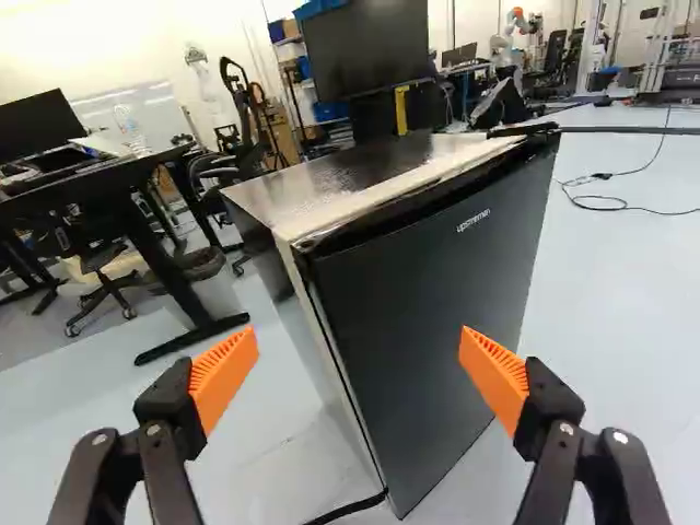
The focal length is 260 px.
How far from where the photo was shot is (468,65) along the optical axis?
5.44 metres

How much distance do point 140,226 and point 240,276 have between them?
97.6 cm

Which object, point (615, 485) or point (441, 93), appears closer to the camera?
point (615, 485)

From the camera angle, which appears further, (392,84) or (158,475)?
(392,84)

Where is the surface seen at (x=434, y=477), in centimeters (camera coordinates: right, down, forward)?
(17.8, 48.7, 62.8)

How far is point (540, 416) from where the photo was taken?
0.11m

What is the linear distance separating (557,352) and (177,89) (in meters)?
5.14

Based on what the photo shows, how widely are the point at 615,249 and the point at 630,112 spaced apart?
15.214ft

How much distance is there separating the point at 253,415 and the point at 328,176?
2.854ft

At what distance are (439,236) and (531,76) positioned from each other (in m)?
8.79

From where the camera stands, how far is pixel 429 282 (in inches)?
13.49

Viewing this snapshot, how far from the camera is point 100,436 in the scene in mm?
98

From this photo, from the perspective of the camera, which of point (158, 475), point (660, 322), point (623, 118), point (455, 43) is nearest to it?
point (158, 475)

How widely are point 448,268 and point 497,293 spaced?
18.1 cm

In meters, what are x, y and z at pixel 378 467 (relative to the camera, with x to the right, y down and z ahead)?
(0.033, 0.350, 0.475)

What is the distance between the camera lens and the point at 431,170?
34.8cm

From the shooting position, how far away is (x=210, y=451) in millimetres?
830

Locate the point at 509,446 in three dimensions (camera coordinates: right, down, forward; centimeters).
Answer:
(39.1, 45.1, 68.5)

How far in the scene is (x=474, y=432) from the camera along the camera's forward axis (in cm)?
69.2

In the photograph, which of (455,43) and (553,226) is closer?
(553,226)

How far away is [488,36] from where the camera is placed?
5.74 m

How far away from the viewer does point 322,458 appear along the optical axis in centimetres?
74.8

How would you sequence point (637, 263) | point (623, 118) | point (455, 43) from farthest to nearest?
1. point (455, 43)
2. point (623, 118)
3. point (637, 263)
